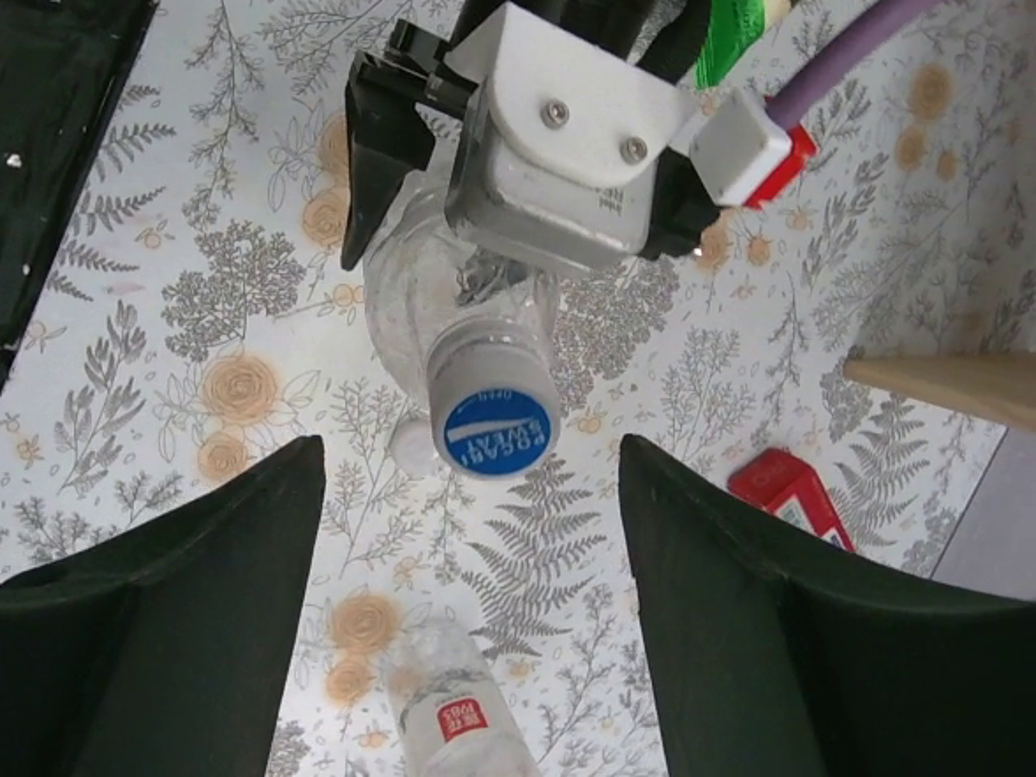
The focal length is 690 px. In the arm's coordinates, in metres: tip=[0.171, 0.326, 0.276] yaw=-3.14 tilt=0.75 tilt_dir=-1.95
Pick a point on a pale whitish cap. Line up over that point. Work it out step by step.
Pale whitish cap: pixel (494, 393)
Spot straight below the gripper: (460, 442)
Error right in the picture ≈ 0.006 m
Error up in the picture ≈ 0.012 m
Picture right, in the arm's axes = (cos(yaw), sin(yaw)) = (cos(-3.14), sin(-3.14)) = (-1.000, -0.002)
Picture up, in the arm's axes = (-sin(yaw), cos(yaw)) = (0.002, -1.000)
Move = error right × picture right + error up × picture up = 0.006 × (-1.000, -0.002) + 0.012 × (0.002, -1.000) = (-0.006, -0.012) m
New position = tip + move = (0.171, 0.326) + (-0.006, -0.012) = (0.165, 0.314) m
Distance to move = √((-0.006)² + (-0.012)²) = 0.013 m
Lined up to begin with (within 0.02 m)? 0.013 < 0.02, so yes
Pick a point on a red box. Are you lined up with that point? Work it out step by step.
Red box: pixel (779, 485)
Spot straight below the gripper: (460, 442)
Error right in the picture ≈ 0.299 m
Error up in the picture ≈ -0.126 m
Picture right, in the arm's axes = (cos(yaw), sin(yaw)) = (cos(-3.14), sin(-3.14)) = (-1.000, -0.002)
Picture up, in the arm's axes = (-sin(yaw), cos(yaw)) = (0.002, -1.000)
Move = error right × picture right + error up × picture up = 0.299 × (-1.000, -0.002) + (-0.126) × (0.002, -1.000) = (-0.299, 0.125) m
New position = tip + move = (0.171, 0.326) + (-0.299, 0.125) = (-0.128, 0.451) m
Distance to move = √((-0.299)² + 0.125²) = 0.324 m
Lined up (within 0.02 m)? 0.324 ≥ 0.02, so no
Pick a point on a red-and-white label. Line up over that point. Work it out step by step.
Red-and-white label: pixel (462, 716)
Spot straight below the gripper: (460, 442)
Error right in the picture ≈ 0.053 m
Error up in the picture ≈ -0.207 m
Picture right, in the arm's axes = (cos(yaw), sin(yaw)) = (cos(-3.14), sin(-3.14)) = (-1.000, -0.002)
Picture up, in the arm's axes = (-sin(yaw), cos(yaw)) = (0.002, -1.000)
Move = error right × picture right + error up × picture up = 0.053 × (-1.000, -0.002) + (-0.207) × (0.002, -1.000) = (-0.053, 0.207) m
New position = tip + move = (0.171, 0.326) + (-0.053, 0.207) = (0.118, 0.533) m
Distance to move = √((-0.053)² + 0.207²) = 0.214 m
Lined up to begin with (within 0.02 m)? 0.214 ≥ 0.02, so no
